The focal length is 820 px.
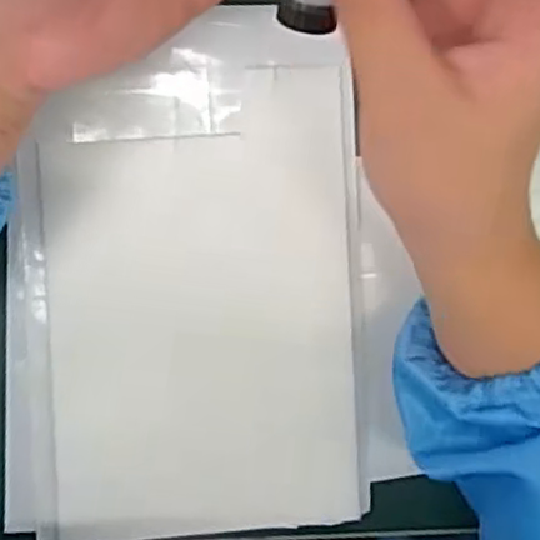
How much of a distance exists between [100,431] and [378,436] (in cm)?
12.7

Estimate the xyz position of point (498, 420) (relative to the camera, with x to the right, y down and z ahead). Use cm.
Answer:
(8.4, 5.5, 30.8)

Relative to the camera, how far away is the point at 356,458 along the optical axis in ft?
1.279

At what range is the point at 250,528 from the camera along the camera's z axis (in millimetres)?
391

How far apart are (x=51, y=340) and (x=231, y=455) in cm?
9.6

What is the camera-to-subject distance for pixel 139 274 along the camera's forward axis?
0.381 meters

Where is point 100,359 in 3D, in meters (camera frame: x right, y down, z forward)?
(-0.076, 0.039, 0.384)

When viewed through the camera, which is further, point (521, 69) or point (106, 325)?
point (106, 325)

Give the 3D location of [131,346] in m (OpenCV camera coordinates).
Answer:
(-0.062, 0.034, 0.385)

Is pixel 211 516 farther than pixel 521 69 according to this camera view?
Yes

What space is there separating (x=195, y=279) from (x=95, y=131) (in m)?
0.081

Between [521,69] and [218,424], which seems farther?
[218,424]

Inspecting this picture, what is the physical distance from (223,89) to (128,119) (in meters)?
0.044

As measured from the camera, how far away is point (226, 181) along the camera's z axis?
1.233ft

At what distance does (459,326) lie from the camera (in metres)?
0.318

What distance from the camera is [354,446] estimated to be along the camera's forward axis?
0.388m

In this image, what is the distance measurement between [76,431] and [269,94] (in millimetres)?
174

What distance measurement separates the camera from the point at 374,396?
0.393 metres

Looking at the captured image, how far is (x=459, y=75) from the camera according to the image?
0.825ft

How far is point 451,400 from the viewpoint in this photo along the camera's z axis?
1.041 feet

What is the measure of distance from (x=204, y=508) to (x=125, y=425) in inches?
2.03
